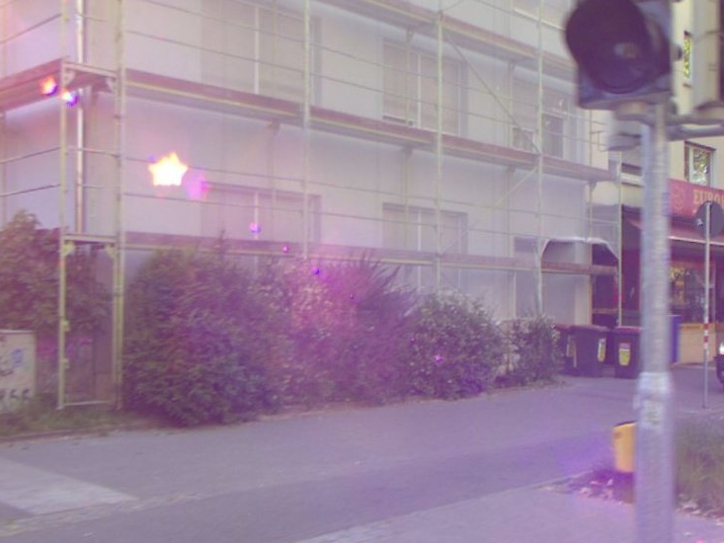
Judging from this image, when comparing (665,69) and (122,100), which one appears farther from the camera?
(122,100)

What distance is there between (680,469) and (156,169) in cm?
840

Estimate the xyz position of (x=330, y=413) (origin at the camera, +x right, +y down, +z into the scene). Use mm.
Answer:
(-428, 1839, 13183)

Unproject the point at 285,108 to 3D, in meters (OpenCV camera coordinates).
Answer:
(-1.10, -2.31, 14.49)

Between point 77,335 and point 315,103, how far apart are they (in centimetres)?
493

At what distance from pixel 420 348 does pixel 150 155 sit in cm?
504

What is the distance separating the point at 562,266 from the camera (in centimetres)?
1964

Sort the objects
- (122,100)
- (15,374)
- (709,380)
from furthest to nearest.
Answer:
(709,380) > (122,100) > (15,374)

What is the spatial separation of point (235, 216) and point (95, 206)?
243cm

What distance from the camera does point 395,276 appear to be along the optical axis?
575 inches

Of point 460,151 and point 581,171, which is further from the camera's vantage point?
point 581,171

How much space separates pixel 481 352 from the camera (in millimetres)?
16230

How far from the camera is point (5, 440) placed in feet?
34.2

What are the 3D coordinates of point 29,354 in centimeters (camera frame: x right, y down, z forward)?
(-399, 96, 1181)

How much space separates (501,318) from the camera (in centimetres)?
1790

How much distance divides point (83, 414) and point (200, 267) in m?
2.23

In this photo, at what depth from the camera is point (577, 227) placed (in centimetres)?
2145

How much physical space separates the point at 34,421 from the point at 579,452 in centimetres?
603

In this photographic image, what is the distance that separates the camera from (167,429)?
11434mm

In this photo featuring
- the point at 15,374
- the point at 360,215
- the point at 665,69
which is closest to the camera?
the point at 665,69

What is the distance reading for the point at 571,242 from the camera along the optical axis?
2161 cm

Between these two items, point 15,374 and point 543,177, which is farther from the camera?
point 543,177

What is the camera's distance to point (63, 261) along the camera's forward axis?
11.8m
